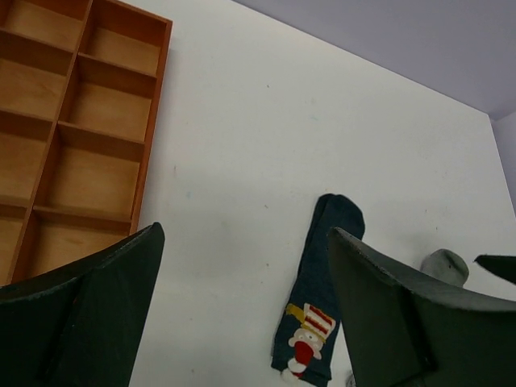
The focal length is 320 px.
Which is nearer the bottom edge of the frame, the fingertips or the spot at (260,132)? The fingertips
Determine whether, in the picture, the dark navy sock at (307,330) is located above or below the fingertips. Below
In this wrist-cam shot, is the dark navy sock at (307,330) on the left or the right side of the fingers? Right
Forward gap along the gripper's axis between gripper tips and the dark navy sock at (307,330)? 3.6 centimeters
